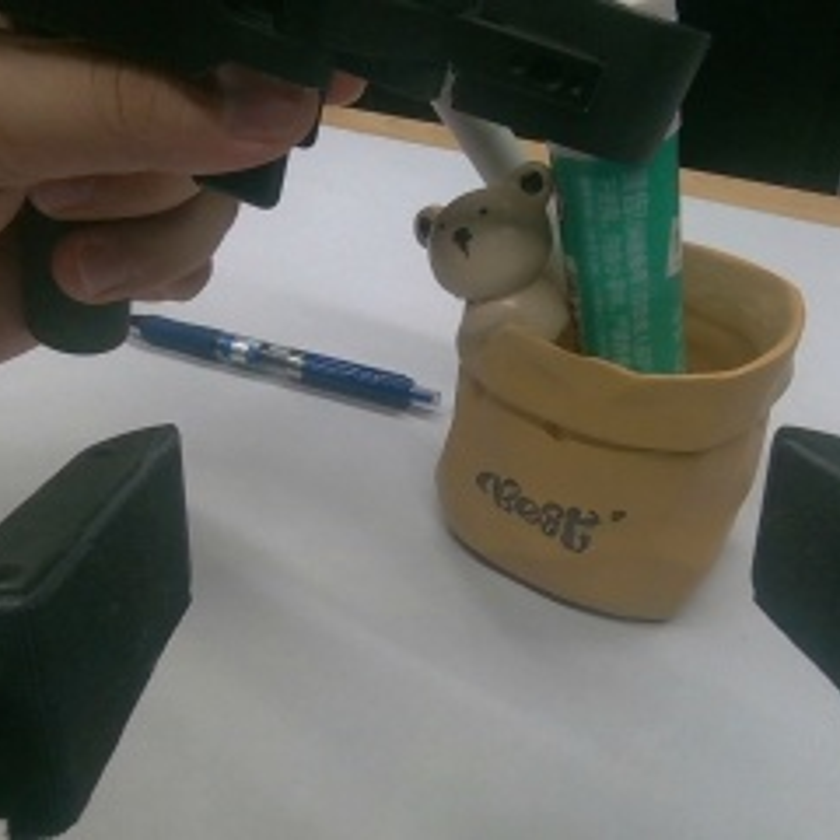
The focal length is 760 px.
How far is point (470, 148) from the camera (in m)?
0.18
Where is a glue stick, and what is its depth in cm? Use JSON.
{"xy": [617, 197], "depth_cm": 14.9}
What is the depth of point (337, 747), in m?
0.17
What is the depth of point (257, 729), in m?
0.18
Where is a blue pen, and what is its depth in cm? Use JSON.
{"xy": [330, 376], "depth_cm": 28.4}
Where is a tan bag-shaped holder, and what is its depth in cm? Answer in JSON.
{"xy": [603, 456], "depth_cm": 16.7}
